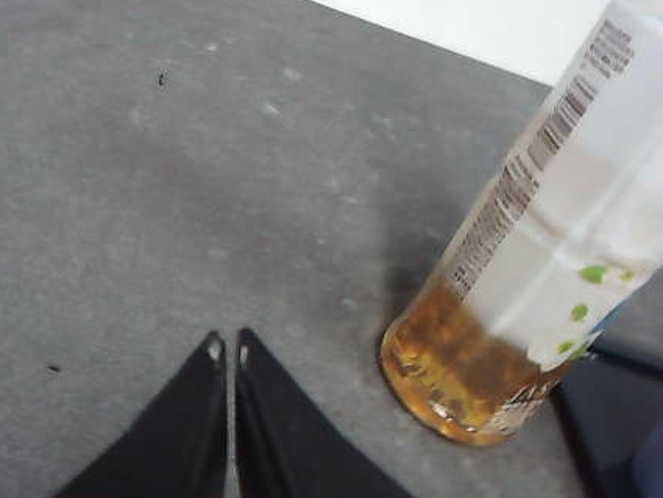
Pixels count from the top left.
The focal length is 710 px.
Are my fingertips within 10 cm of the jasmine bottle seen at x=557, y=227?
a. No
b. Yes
a.

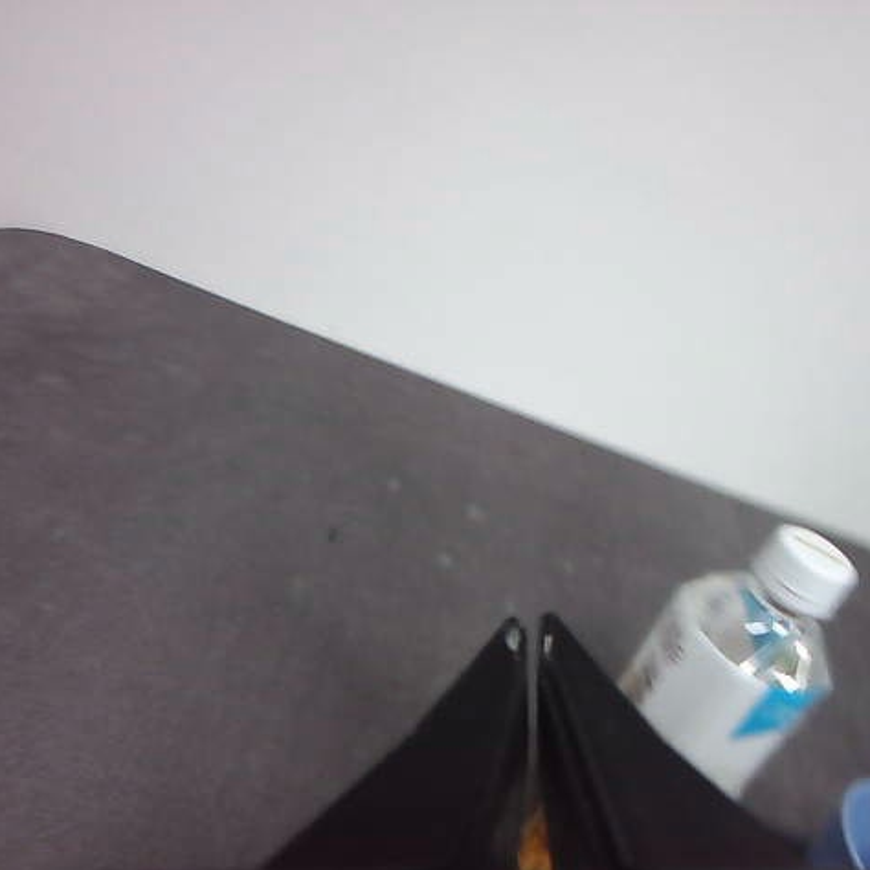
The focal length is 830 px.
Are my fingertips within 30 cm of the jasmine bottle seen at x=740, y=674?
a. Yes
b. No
a.

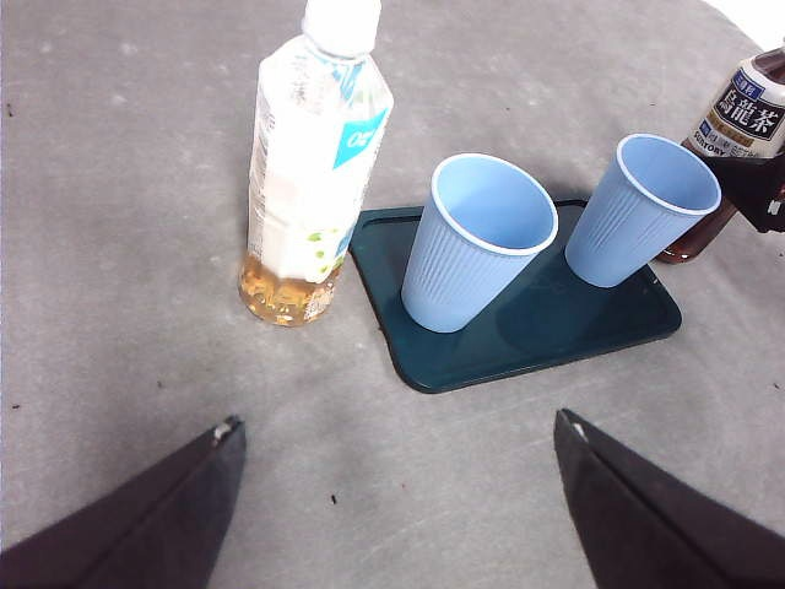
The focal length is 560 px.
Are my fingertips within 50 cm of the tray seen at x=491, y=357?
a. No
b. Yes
b.

